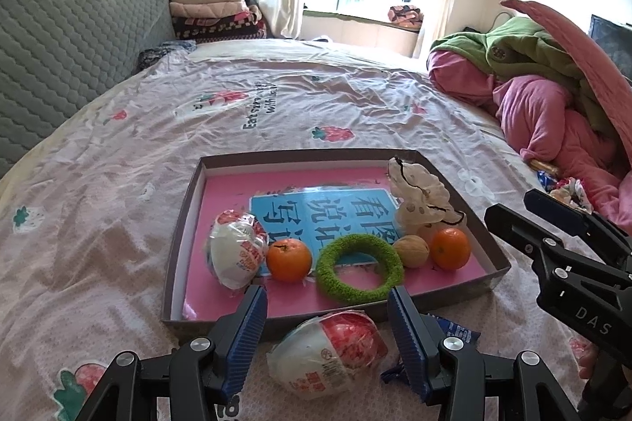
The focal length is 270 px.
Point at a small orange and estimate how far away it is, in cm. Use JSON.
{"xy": [289, 257], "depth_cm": 21.1}
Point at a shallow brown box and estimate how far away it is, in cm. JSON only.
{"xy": [279, 326], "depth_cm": 17.4}
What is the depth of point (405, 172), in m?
0.26
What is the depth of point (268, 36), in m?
1.97
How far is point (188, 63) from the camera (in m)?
0.72
